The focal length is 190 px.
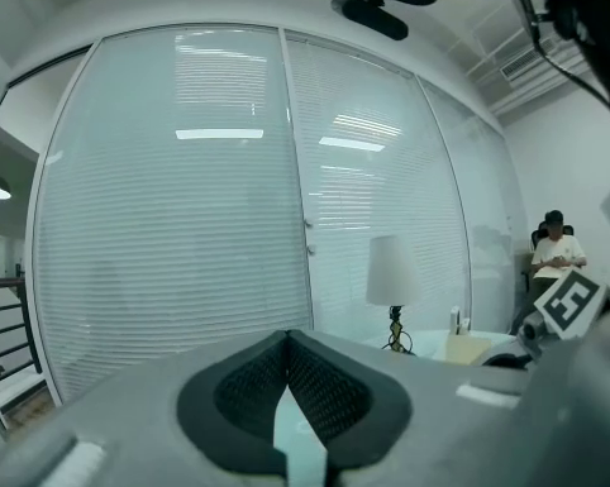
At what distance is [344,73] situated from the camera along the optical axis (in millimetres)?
842

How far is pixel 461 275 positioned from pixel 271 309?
1.14m

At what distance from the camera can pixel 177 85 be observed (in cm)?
53.7

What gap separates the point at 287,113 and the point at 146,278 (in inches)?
31.66

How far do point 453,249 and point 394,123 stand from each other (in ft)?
2.61

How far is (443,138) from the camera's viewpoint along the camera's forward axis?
3.532 feet

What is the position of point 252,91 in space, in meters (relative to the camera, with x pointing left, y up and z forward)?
(0.207, 0.631, 0.645)

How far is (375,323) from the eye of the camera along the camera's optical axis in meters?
0.74

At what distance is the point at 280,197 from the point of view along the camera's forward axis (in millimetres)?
648

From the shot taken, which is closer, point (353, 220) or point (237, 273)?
point (237, 273)

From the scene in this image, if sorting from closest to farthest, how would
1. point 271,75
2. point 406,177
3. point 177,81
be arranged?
point 177,81
point 271,75
point 406,177

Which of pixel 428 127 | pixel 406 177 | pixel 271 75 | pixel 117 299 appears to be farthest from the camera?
pixel 428 127

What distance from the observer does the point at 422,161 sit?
3.125 feet

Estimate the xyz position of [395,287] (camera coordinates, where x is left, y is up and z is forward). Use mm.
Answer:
(-217, -106, 434)

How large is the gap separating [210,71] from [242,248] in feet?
2.56

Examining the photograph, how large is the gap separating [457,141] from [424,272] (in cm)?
114.3

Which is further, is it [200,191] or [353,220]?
[353,220]

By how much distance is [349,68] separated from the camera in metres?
0.86

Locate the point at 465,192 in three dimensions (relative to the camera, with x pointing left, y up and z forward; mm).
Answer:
(-1108, 343, 1097)

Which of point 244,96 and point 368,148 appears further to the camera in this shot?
point 368,148

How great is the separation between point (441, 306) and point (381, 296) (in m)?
0.75

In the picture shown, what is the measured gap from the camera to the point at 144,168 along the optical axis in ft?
1.61

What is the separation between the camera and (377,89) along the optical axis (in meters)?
0.91
